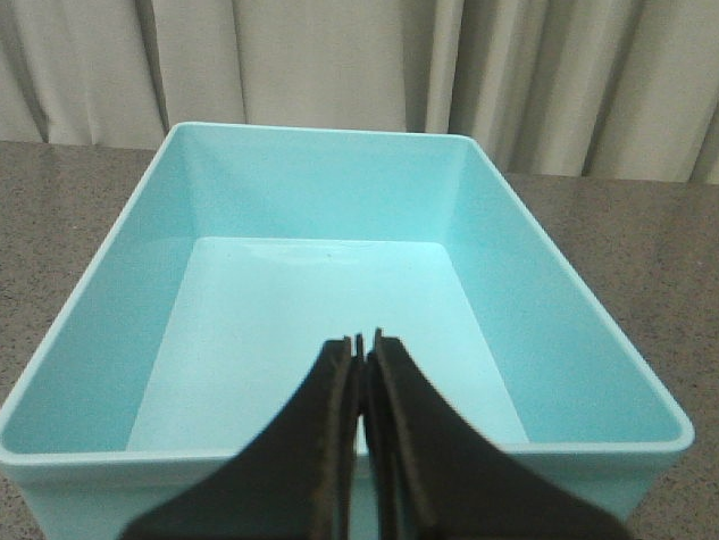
> Tell me the depth offset from point (x=115, y=393) to point (x=344, y=147).
16.9 cm
> What is the depth value of point (x=175, y=248)?
40.5 cm
> Which would the camera see as farther away: point (x=627, y=378) or point (x=247, y=56)?
Point (x=247, y=56)
> Camera-wise, point (x=101, y=413) or point (x=470, y=33), which is closer?
Point (x=101, y=413)
